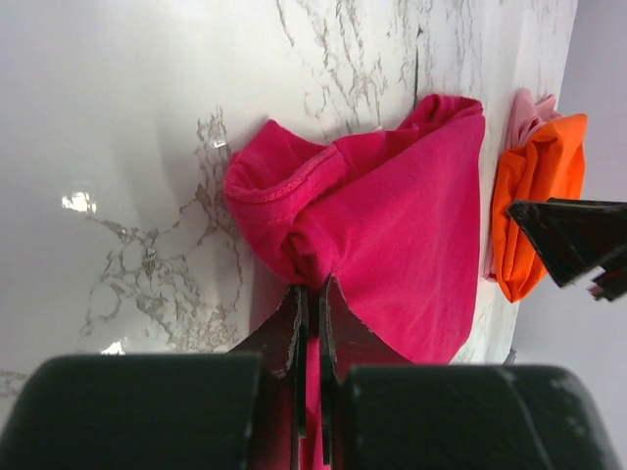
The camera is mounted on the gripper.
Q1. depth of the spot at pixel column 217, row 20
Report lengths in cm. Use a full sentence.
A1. In camera coordinates, the spot at pixel column 217, row 20 has a depth of 12.7 centimeters.

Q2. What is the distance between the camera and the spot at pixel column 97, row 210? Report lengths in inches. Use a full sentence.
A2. From the viewpoint of this photo, the spot at pixel column 97, row 210 is 4.4 inches away.

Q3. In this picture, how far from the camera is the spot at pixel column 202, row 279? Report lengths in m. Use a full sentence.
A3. Along the camera's viewing axis, the spot at pixel column 202, row 279 is 0.146 meters out.

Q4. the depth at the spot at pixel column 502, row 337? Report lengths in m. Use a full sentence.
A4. In camera coordinates, the spot at pixel column 502, row 337 has a depth of 0.683 meters.

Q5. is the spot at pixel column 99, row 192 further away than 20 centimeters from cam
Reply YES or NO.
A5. NO

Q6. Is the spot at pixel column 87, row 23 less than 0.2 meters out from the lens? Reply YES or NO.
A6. YES

